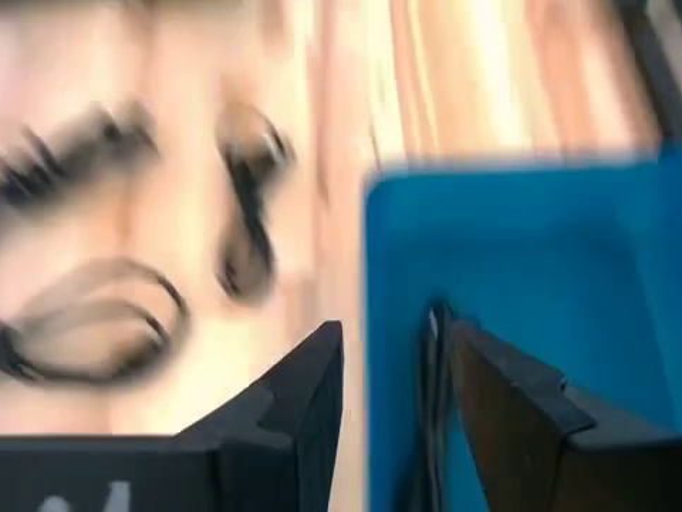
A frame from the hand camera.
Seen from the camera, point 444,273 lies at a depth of 31.1 centimeters.
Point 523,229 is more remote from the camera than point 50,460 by 27.7 centimeters.
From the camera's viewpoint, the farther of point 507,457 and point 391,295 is point 391,295.
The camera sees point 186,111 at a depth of 39.4 centimeters.
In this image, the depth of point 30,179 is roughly 37.7 centimeters.
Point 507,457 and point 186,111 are 38.7 centimeters apart.
